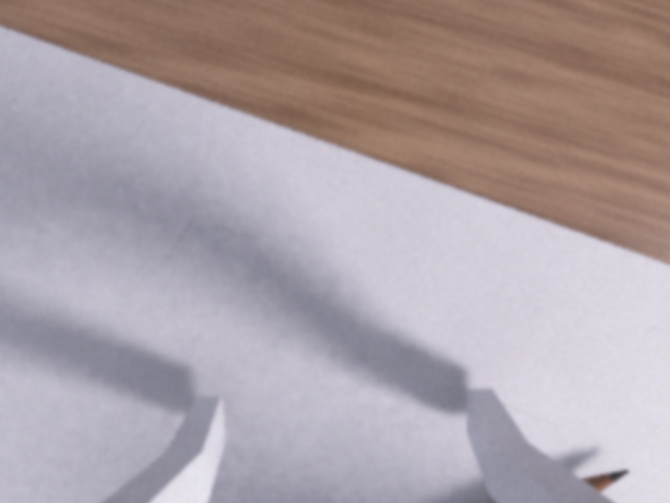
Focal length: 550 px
Distance between the point at x=134, y=71 and the point at x=234, y=499 please
A. 49 mm
B. 111 mm
C. 168 mm
D. 74 mm
B
Quick one: depth of the point at x=93, y=191?
A. 129 mm
B. 261 mm
C. 1074 mm
D. 529 mm
A
How far is the point at x=134, y=71 from where the picture was taken?
A. 176 mm
B. 122 mm
B
